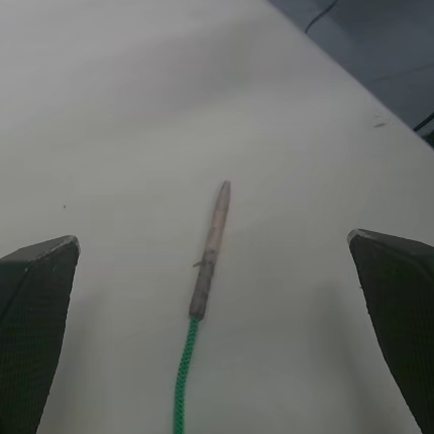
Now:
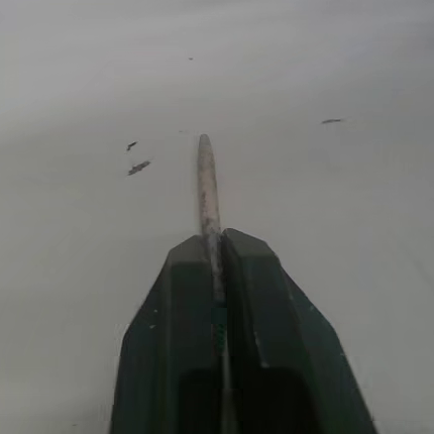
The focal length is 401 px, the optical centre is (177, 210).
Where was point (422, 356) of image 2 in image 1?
out of view
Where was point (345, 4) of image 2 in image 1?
[202, 128]
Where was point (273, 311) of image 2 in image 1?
on the gripper
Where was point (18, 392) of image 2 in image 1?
out of view
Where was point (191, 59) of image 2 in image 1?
[65, 206]
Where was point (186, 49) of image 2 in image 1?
[59, 196]
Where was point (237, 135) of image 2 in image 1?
[116, 292]
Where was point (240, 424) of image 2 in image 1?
on the gripper
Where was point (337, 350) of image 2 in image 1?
on the gripper
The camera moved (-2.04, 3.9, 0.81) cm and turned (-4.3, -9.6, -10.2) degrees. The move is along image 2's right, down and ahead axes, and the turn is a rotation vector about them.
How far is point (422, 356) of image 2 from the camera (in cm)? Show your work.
Match in image 1: out of view, so can't triangulate
Depth ≈ 8.5 cm
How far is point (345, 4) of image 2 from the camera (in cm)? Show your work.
Match in image 1: (202, 128)
Lens distortion: small
Without the rotation = (202, 128) rotated by (4.3, 9.6, 10.2) degrees = (289, 106)
Parallax in y = 106 - 4 = 102 px
Pixels from centre = 106 - 210 = -104 px
Depth = (focal length * move down - pixels from centre * move ahead) / parallax = (401 * 3.9 - (-104) * 0.81) / 102 = (1563.9 - (-84.24)) / 102 = 1648.14 / 102 = 16.2 cm
